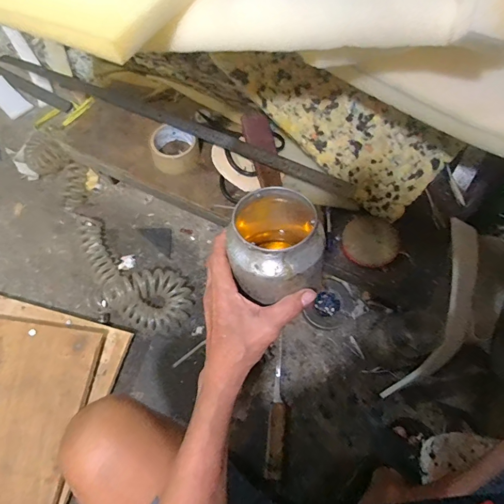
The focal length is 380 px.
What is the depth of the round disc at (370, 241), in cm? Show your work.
Edges: (341, 241), (399, 241)
Real size ≈ 10.8 cm
Apparent size = 399 - 341 = 58 px
Depth = focal length * real size / apparent size = 380 * 10.8 / 58 = 70.8 cm
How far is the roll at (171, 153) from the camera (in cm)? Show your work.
Edges: (150, 150), (199, 150)
Real size ≈ 10.0 cm
Apparent size = 199 - 150 = 49 px
Depth = focal length * real size / apparent size = 380 * 10.0 / 49 = 77.6 cm
